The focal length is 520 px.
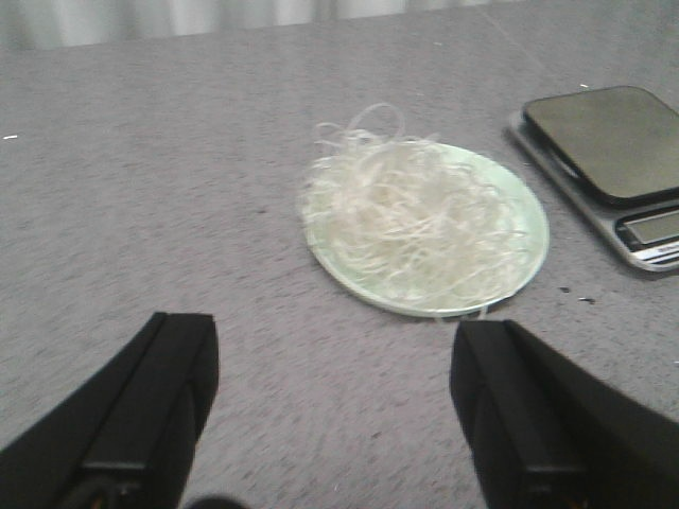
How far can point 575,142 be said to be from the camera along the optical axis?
1.440 ft

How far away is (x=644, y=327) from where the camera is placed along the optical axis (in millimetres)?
354

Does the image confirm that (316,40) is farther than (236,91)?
Yes

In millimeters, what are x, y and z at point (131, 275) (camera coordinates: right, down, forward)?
(-152, 32, 380)

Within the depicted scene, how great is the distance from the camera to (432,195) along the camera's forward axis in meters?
0.340

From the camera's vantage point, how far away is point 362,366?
0.330 m

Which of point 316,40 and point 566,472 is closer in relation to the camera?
point 566,472

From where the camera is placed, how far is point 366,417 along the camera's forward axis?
1.006 ft

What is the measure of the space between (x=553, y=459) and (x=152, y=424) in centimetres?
5.9

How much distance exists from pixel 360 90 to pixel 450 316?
0.990ft

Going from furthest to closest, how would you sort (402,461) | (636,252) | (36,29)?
(36,29), (636,252), (402,461)

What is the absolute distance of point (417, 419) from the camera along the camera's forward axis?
30.7cm

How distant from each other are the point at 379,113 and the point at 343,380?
30.2 centimetres

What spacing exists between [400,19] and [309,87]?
209 mm

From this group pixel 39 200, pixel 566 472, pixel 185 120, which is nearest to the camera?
pixel 566 472

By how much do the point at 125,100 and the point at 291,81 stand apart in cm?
17.4

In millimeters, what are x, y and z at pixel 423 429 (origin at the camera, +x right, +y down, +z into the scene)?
(48, 115, 302)

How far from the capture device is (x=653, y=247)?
37.6 centimetres

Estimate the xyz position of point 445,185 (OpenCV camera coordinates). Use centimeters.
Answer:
(7.2, -3.1, 35.6)

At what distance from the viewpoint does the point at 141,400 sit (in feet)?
0.274

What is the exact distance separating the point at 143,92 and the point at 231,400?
0.376 m

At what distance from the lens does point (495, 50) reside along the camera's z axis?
2.091 feet

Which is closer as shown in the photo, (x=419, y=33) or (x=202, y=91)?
(x=202, y=91)
